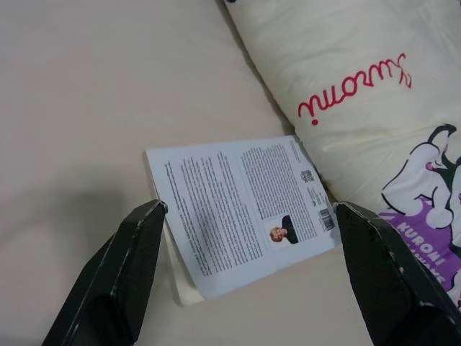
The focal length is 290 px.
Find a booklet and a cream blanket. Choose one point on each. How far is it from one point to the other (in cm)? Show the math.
Booklet: at (241, 205), depth: about 30.8 cm
Cream blanket: at (360, 108), depth: about 31.4 cm
Gap in the image plane: about 16.5 cm
Depth gap = 31.4 - 30.8 = 0.6 cm
Distance = sqrt(gap in the image plane^2 + depth gap^2) = sqrt(16.5^2 + 0.6^2) = 16.5 cm
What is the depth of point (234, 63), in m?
0.36
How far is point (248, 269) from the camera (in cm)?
29.3
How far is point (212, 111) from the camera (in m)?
0.33
